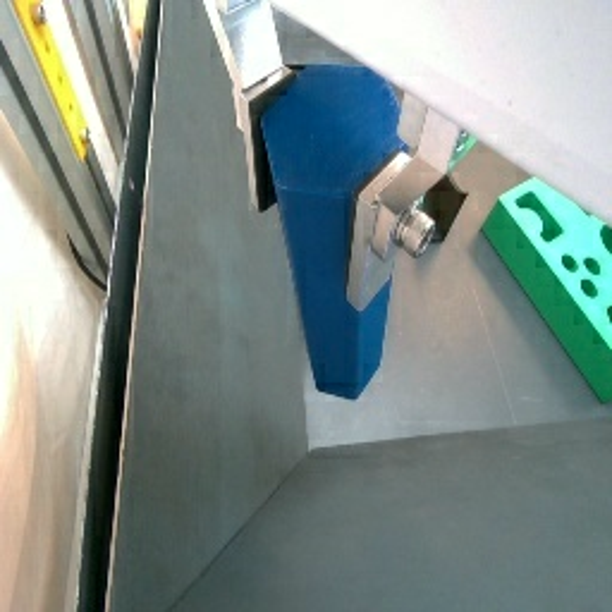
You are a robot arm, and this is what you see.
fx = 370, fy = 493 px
The range from the camera to the surface at (x=314, y=405) is 417 mm.
Looking at the surface at (x=589, y=419) and the surface at (x=426, y=132), the camera sits closer to the surface at (x=426, y=132).
The straight-line distance between the surface at (x=314, y=405) and the surface at (x=567, y=252) is 366 mm.
